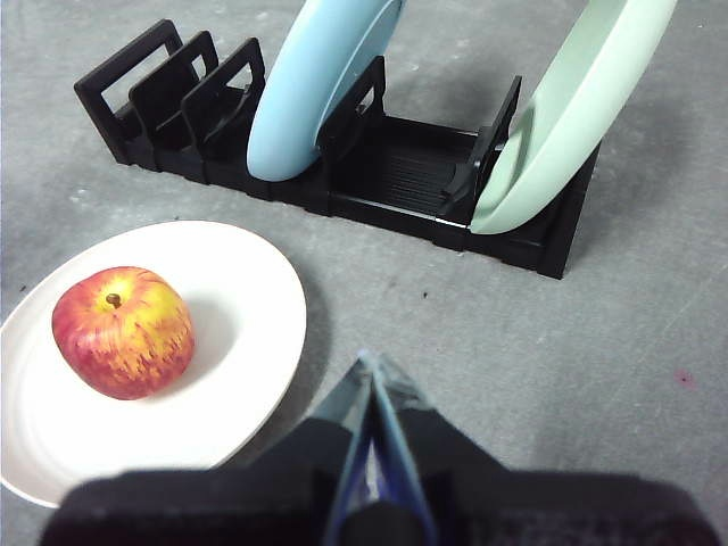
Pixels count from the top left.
**Question:** Estimate the distance from the camera to the spot at pixel [168, 332]. Measure in cm.
**Answer:** 28.5 cm

**Question:** Let me know whether the spot at pixel [138, 17] is farther from the camera than 110 cm. (Y/N)
**Answer:** N

**Question:** Tell me how far it is between the spot at pixel [270, 226] and the spot at pixel [85, 166]. Measure in cm.
**Answer:** 20.5 cm

**Question:** Which is more close to camera, the spot at pixel [612, 92] or the spot at pixel [85, 166]?
**Answer:** The spot at pixel [612, 92]

**Question:** Tell me the distance between the camera and the spot at pixel [124, 108]. Measure in cm.
**Answer:** 45.4 cm

**Question:** Find the real distance, not the image one, between the spot at pixel [73, 229] and the spot at pixel [612, 92]. Measure in cm.
**Answer:** 40.3 cm

**Question:** What's the distance to the spot at pixel [270, 226] from the camera position? Measure in cm.
**Answer:** 40.4 cm

